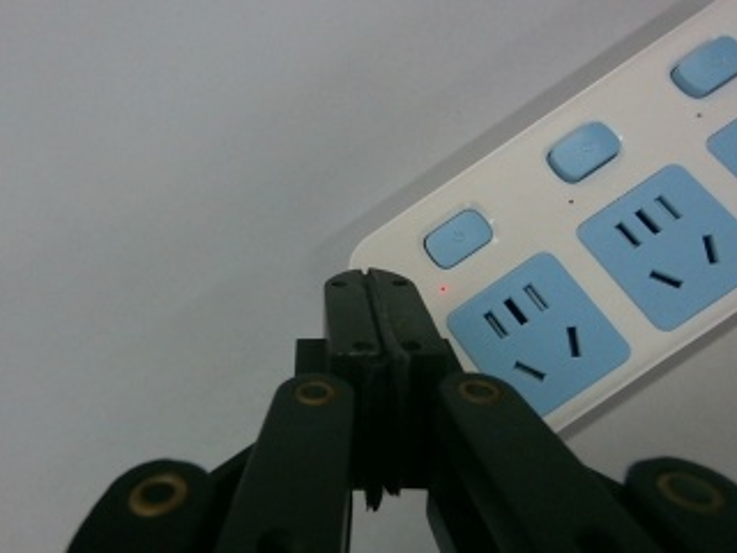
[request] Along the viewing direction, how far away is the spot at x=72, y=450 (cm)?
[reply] About 16.6 centimetres
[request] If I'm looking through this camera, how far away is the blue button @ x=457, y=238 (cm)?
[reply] About 14.2 centimetres
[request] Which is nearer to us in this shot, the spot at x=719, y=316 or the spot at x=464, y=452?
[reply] The spot at x=464, y=452
